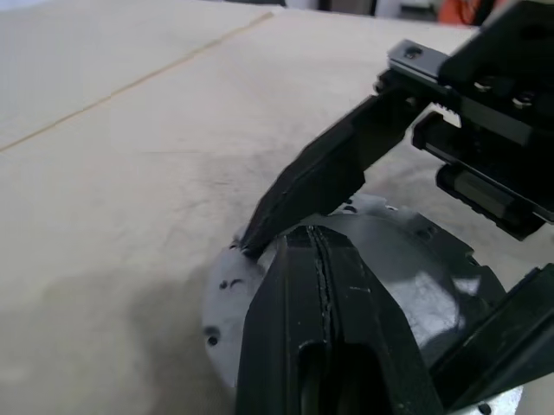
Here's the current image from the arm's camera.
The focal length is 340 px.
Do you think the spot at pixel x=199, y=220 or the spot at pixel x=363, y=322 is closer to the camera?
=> spot at pixel x=363, y=322
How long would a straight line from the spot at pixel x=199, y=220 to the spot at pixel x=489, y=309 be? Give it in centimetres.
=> 13.4
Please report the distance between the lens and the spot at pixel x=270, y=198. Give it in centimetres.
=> 11.9
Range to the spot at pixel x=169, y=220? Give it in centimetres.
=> 18.1
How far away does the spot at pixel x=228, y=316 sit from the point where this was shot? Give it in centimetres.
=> 10.6
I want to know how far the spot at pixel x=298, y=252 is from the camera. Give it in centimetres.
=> 7.7
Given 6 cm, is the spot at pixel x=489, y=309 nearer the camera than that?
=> no
